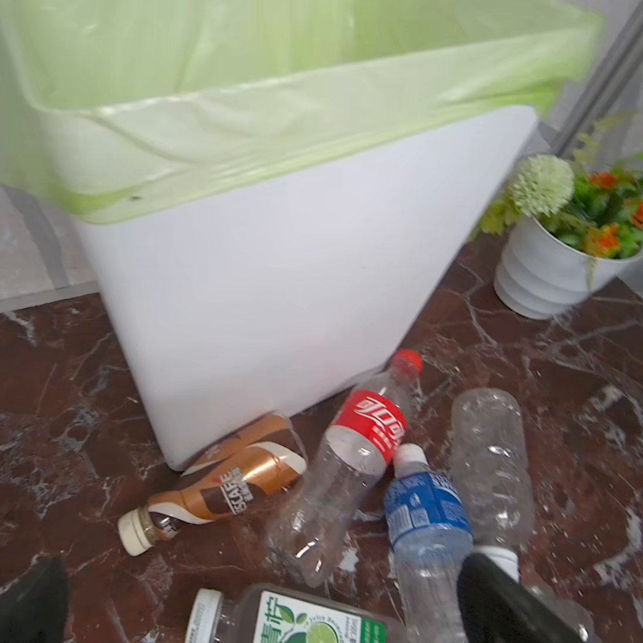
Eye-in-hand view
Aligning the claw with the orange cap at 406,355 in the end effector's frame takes 156 mm to the right and 105 mm down.
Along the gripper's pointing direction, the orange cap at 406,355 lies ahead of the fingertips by 315 mm.
